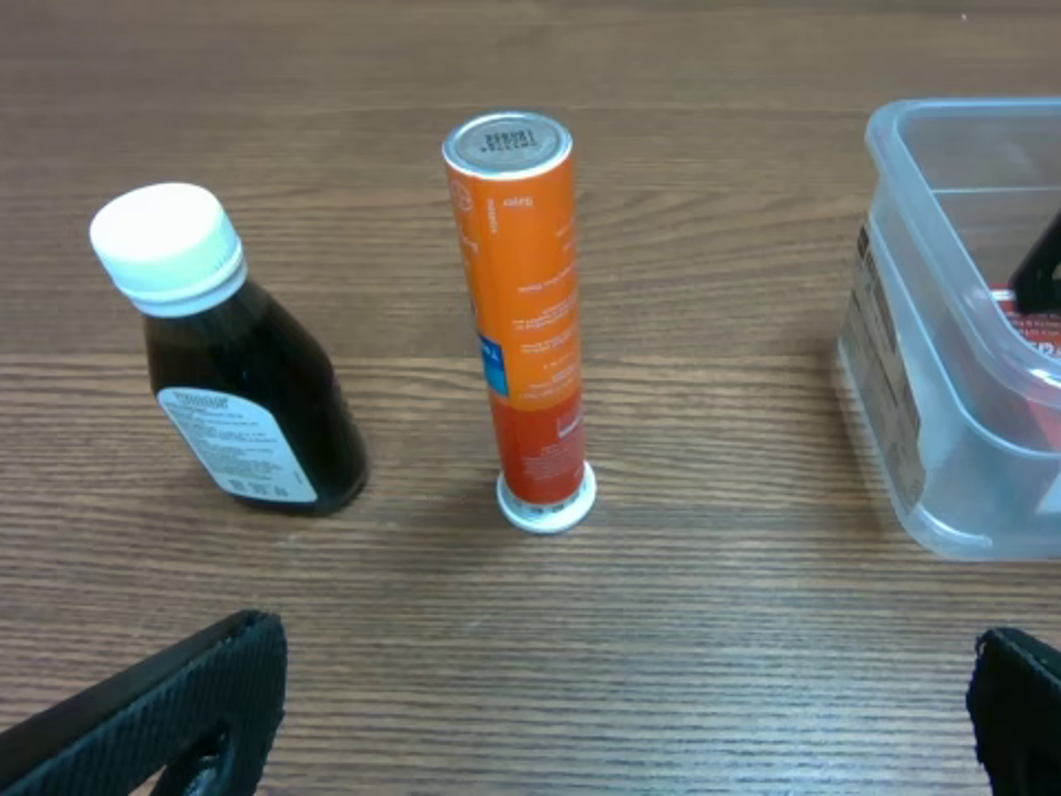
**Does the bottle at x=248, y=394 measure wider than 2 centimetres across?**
Yes

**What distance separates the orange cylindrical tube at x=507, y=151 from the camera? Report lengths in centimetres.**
It's roughly 14.9 centimetres from the lens.

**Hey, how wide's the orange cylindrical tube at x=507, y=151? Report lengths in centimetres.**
The orange cylindrical tube at x=507, y=151: about 2.6 centimetres.

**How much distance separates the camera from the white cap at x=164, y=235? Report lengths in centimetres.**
16.9 centimetres.

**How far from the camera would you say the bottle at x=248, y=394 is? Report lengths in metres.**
I'd estimate 0.200 metres.

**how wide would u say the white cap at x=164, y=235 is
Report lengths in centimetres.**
3.0 centimetres wide.

